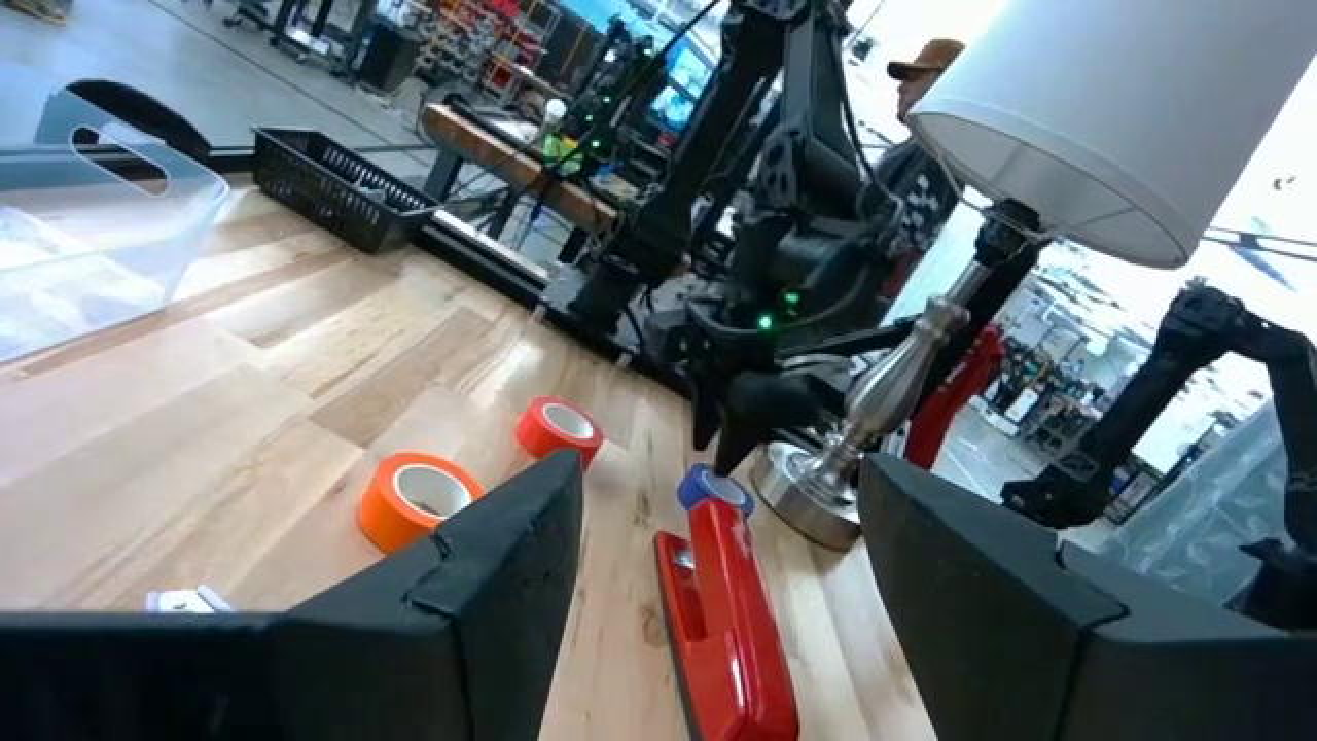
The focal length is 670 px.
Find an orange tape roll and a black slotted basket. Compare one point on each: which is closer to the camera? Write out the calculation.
Orange tape roll: pixel (422, 486), depth ~ 36.4 cm
Black slotted basket: pixel (309, 171), depth ~ 60.5 cm
Depths: 36.4 < 60.5
Closer to the camera: orange tape roll
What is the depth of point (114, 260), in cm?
33.1
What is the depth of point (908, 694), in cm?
49.9
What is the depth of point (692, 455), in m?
0.659
